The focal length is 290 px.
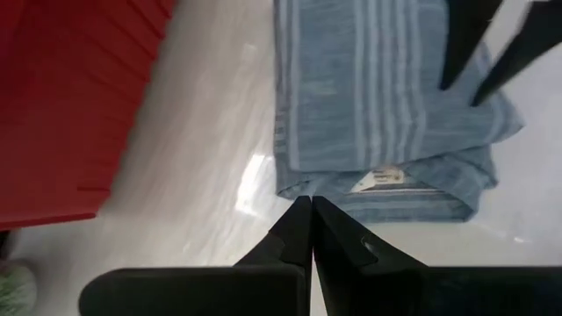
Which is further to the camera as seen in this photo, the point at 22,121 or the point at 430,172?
the point at 430,172

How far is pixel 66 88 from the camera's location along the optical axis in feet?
0.867

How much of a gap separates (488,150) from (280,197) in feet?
0.861

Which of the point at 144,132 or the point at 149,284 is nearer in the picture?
the point at 149,284

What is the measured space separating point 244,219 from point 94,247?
20.6 cm

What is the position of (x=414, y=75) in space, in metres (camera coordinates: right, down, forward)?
(0.169, -0.111, 0.366)

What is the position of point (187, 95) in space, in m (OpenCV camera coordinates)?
(-0.134, -0.092, 0.396)

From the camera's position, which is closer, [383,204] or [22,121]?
[22,121]

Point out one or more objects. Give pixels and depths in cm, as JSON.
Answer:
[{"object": "small label", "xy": [379, 179], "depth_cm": 36.0}]

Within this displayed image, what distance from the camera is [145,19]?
35.1 centimetres

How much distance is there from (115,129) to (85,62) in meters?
0.098

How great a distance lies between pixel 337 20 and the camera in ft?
1.237

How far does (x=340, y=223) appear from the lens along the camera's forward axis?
0.262 ft

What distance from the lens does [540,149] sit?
1.155 feet

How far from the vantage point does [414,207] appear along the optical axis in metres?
0.353

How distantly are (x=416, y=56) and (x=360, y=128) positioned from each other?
12.5 cm

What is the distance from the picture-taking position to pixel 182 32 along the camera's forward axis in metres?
0.409

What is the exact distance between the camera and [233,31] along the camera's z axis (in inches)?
15.87
